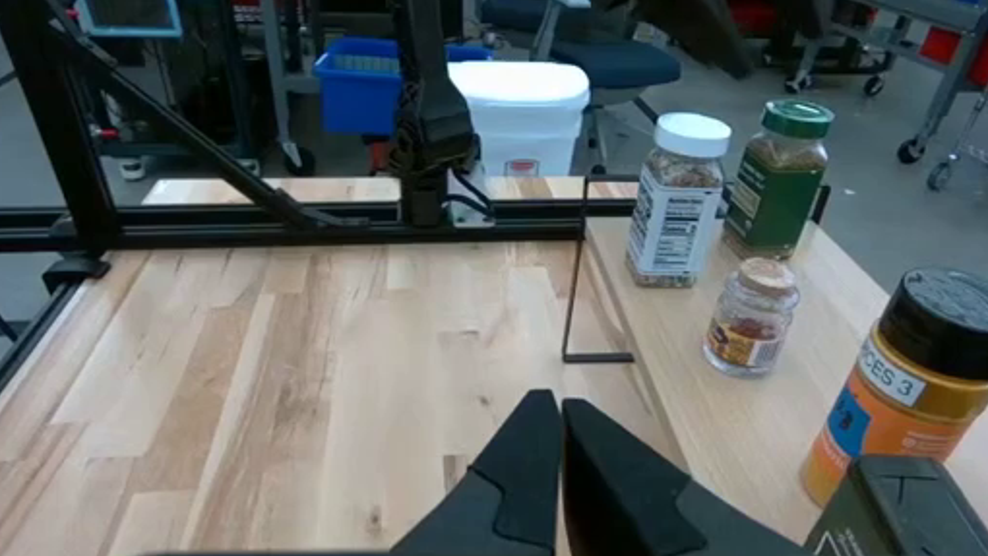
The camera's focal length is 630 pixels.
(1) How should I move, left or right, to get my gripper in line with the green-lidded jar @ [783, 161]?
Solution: right
